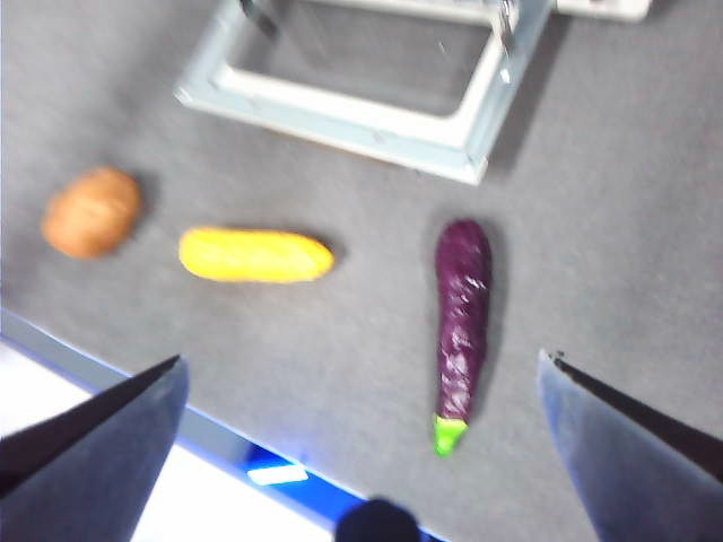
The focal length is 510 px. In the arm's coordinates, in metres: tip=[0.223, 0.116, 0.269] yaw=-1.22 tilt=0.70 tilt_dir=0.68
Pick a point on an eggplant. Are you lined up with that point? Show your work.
Eggplant: pixel (462, 322)
Where the gripper would land if it went straight down: (461, 402)
Gap right in the picture ≈ 0.006 m
Gap up in the picture ≈ 0.054 m
Picture right, in the arm's axes = (cos(yaw), sin(yaw)) = (cos(-1.22), sin(-1.22)) = (0.344, -0.939)
Picture up, in the arm's axes = (-sin(yaw), cos(yaw)) = (0.939, 0.344)
Move = gap right × picture right + gap up × picture up = 0.006 × (0.344, -0.939) + 0.054 × (0.939, 0.344) = (0.053, 0.013) m
Target = tip + move = (0.223, 0.116) + (0.053, 0.013) = (0.276, 0.129) m
Length of the move = √(0.053² + 0.013²) = 0.055 m
Lined up (within 0.02 m)? 0.055 ≥ 0.02, so no
